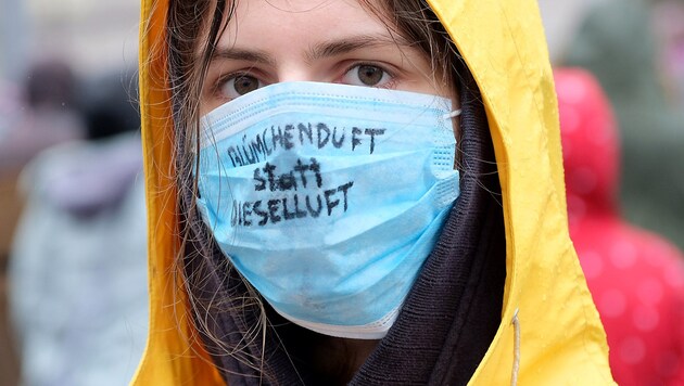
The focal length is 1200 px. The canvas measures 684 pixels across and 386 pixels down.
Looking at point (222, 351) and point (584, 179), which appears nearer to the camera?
point (222, 351)

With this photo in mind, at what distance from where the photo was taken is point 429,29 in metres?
2.47

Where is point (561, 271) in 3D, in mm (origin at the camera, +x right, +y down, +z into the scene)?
(456, 163, 2496)

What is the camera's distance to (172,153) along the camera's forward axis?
8.88ft

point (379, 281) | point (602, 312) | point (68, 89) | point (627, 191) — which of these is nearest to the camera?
point (379, 281)

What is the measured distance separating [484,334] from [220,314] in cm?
58

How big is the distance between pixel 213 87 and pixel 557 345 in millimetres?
911

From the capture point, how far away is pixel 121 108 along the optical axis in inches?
254

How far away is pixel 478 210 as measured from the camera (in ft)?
8.06

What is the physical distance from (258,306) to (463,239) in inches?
19.6

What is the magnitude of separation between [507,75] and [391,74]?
0.79 feet

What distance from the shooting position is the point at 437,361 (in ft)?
8.02

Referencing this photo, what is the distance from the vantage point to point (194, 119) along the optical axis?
2.62 m

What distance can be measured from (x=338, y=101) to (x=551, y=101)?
1.63ft

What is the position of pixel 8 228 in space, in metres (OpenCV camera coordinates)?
(-1.86, 0.20, 6.72)

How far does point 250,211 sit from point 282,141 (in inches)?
6.4

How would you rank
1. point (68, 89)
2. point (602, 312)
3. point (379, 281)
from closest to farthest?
1. point (379, 281)
2. point (602, 312)
3. point (68, 89)

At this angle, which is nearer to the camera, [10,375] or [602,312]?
[602,312]

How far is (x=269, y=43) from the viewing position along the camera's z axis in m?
2.44

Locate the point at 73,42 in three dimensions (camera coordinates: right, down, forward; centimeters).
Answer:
(-272, -152, 1220)

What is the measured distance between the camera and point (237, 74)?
8.38ft

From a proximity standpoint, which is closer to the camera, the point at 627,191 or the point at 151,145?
the point at 151,145

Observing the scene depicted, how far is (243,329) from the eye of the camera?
2.60 meters
